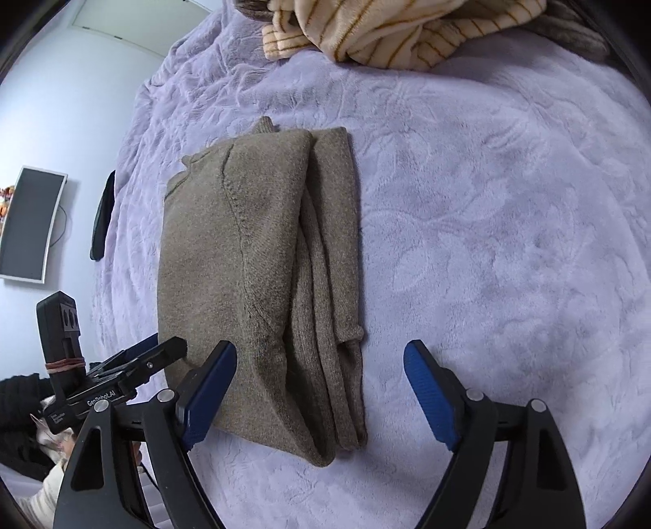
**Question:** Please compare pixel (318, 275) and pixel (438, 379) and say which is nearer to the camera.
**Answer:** Closer: pixel (438, 379)

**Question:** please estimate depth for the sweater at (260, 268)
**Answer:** 15.5 centimeters.

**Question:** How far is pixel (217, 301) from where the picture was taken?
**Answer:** Maybe 18.0 centimeters.

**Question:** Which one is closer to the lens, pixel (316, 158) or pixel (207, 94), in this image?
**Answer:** Pixel (316, 158) is closer.

